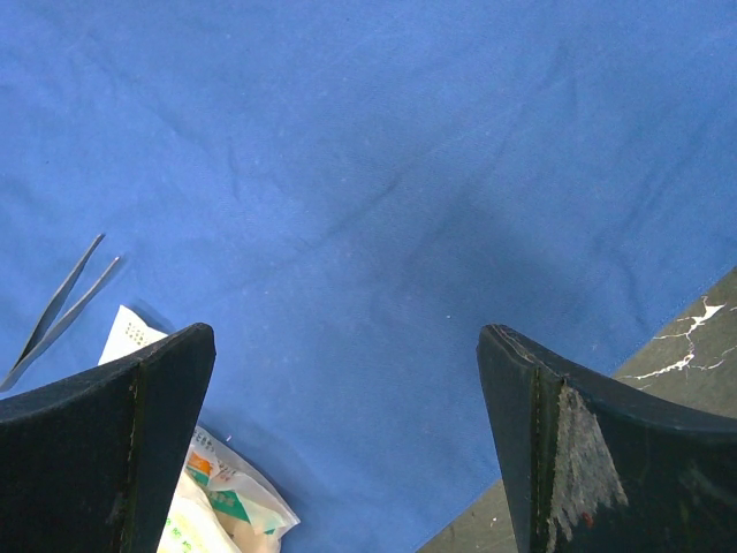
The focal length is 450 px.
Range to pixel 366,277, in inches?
about 9.5 inches
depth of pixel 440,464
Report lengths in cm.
about 23.9 centimetres
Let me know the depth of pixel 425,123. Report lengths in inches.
about 9.0 inches
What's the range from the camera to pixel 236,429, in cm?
about 26.7 centimetres
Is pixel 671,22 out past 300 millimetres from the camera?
nope
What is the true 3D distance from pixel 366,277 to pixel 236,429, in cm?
about 12.1 centimetres
